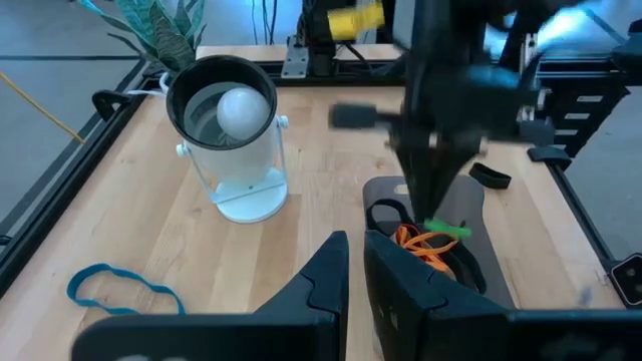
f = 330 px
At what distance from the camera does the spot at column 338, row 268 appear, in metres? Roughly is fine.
0.08

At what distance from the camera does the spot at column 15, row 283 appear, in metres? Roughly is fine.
0.39

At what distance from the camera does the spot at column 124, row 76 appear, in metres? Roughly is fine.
2.49

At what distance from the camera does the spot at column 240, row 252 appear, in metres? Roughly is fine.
0.41

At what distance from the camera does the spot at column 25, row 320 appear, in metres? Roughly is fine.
0.36

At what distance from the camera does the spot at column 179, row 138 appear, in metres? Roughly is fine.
0.57

